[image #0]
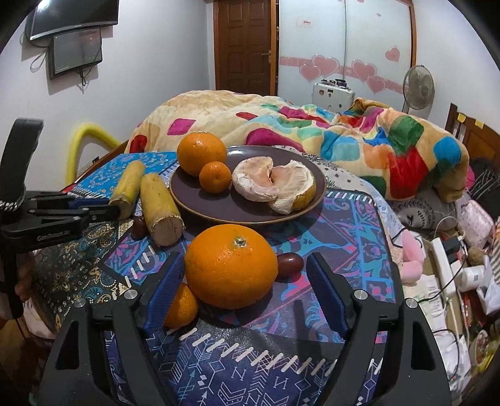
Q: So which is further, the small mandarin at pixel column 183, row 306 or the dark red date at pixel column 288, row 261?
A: The dark red date.
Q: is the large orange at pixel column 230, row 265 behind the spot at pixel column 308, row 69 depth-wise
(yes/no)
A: No.
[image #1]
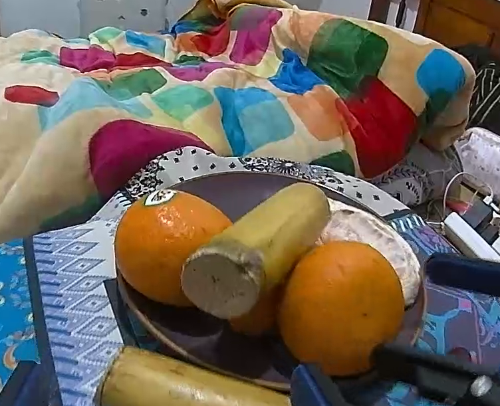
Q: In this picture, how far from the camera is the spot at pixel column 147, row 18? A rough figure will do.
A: Roughly 1539 mm.
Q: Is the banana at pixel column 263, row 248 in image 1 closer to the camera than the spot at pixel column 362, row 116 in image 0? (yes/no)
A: Yes.
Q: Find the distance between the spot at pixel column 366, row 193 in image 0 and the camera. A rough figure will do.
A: Roughly 233 mm.
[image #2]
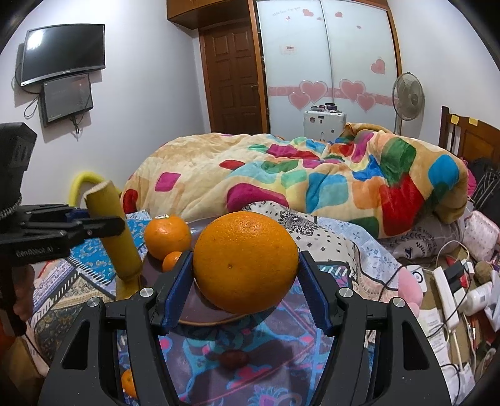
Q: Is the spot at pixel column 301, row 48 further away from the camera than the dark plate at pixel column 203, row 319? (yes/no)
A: Yes.
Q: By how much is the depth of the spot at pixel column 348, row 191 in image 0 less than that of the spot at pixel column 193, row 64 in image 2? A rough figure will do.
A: 1898 mm.
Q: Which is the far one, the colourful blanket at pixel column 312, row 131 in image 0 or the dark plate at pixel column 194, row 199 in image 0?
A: The colourful blanket.
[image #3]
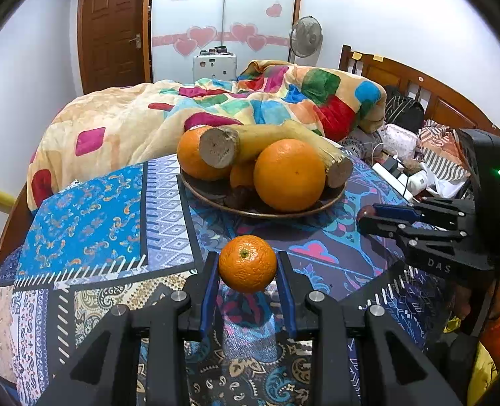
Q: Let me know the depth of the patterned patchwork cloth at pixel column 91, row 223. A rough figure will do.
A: Roughly 174 mm.
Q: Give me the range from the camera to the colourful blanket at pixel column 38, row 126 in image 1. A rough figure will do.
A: Roughly 457 mm.
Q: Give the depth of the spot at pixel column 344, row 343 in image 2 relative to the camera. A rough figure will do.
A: Roughly 45 mm.
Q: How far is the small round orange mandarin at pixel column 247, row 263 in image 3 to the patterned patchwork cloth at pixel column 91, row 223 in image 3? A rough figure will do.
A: Roughly 188 mm.
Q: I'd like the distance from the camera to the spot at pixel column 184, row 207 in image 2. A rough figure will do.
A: Roughly 531 mm.
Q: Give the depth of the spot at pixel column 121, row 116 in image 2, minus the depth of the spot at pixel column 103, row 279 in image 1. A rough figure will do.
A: 1006 mm.
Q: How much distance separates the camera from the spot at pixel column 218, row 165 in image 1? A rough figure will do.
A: Roughly 424 mm.
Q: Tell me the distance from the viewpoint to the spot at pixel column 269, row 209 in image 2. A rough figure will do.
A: Roughly 414 mm.
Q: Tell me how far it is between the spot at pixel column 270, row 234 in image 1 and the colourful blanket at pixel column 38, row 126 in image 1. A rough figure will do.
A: Roughly 411 mm.
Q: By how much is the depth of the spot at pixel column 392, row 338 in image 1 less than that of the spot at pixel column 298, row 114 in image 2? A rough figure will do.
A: 1583 mm.
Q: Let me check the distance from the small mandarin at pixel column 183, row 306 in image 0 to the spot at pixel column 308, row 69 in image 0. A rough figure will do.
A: Roughly 2119 mm.
